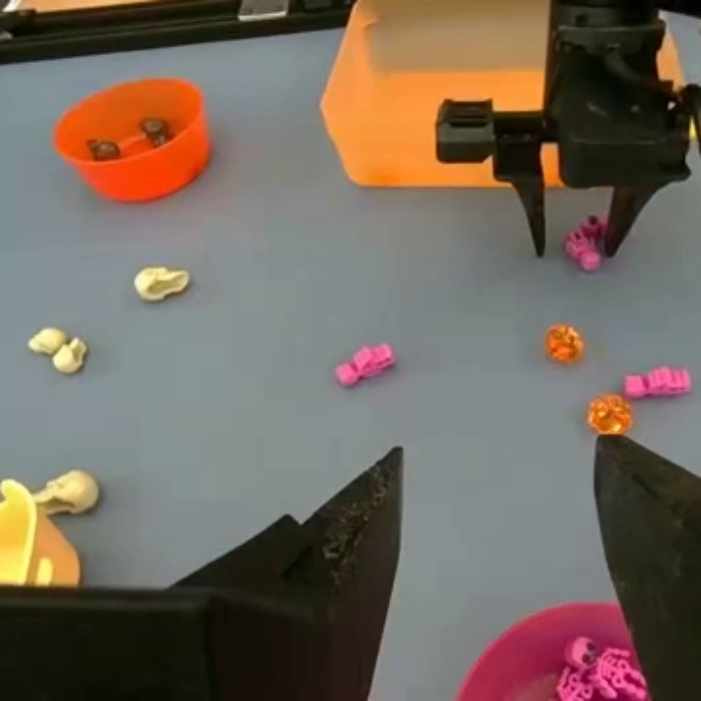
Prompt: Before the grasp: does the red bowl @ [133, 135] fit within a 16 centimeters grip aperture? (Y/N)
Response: Y.

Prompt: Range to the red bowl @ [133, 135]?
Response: Around 54.1 centimeters.

